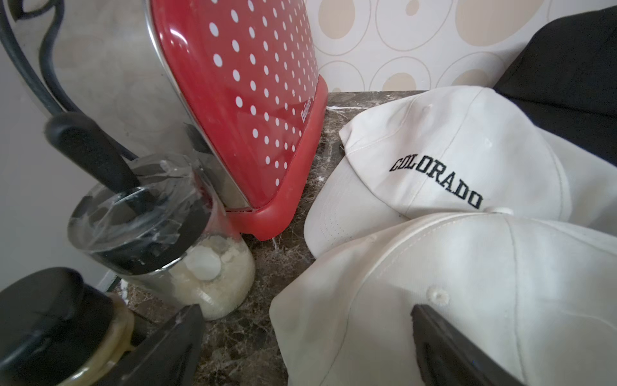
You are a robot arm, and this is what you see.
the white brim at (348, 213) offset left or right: Right 3.9 centimetres.
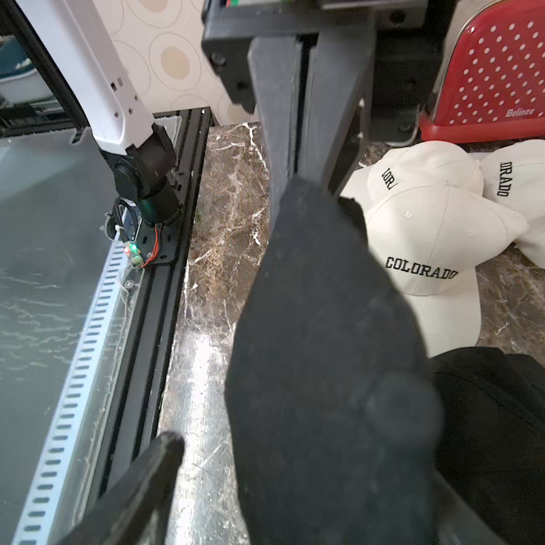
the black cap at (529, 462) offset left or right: Right 17.5 centimetres.
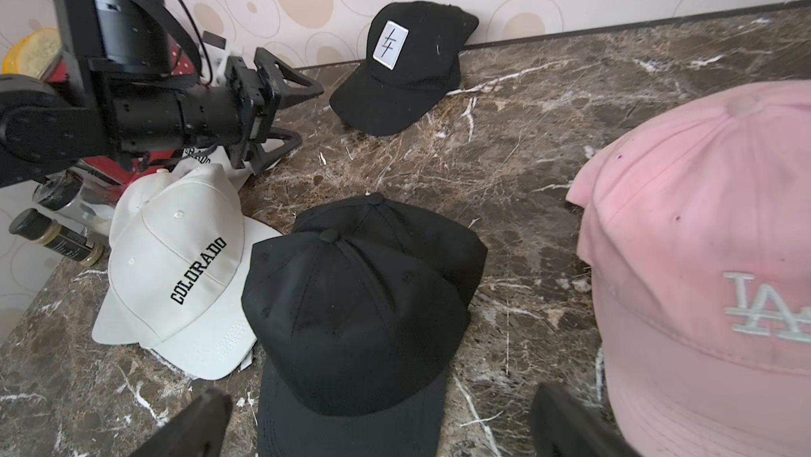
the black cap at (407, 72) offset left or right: Right 3.0 centimetres.
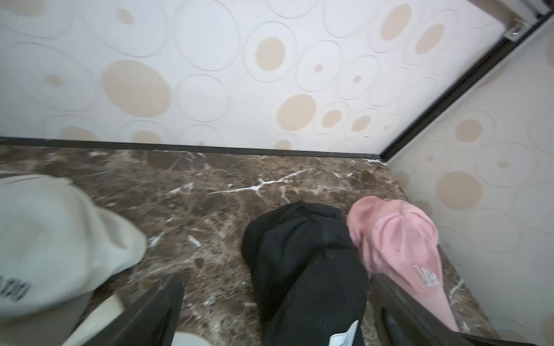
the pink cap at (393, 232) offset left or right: Right 24.2 centimetres.
